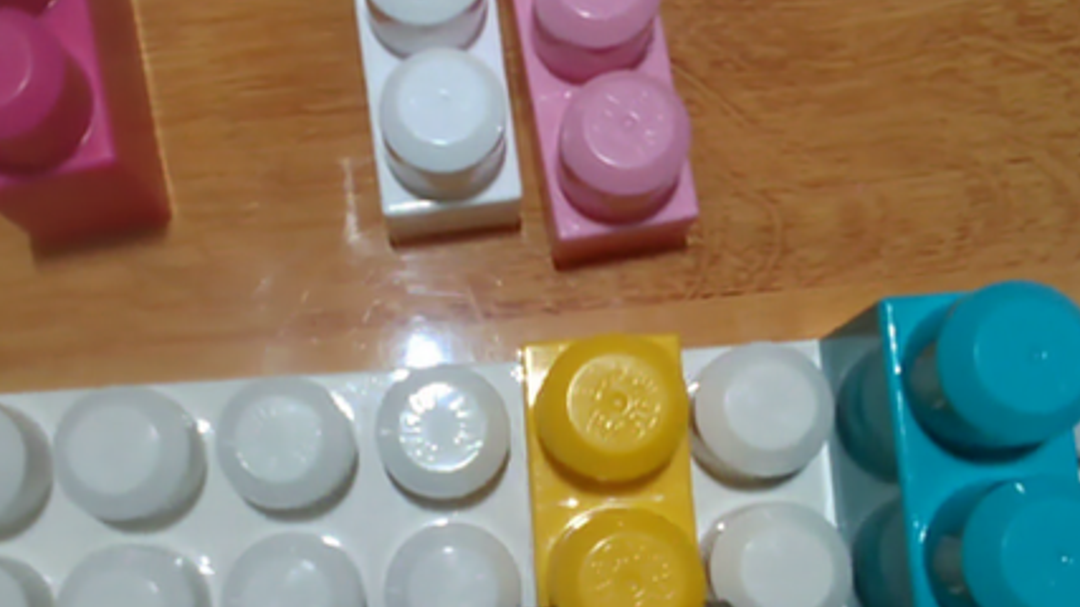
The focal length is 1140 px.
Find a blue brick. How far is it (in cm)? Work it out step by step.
Pixel: (992, 547)
Edges: (837, 496), (1075, 465)
Apparent span = √((1075 − 837)² + (496 − 465)²) = 240 px
True span ≈ 4.3 cm
Depth = focal length × true span ÷ apparent span = 1140 × 4.3 ÷ 240 = 20.4 cm
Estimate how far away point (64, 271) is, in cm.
26.7
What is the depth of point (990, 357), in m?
0.185
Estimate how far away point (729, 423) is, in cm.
22.6
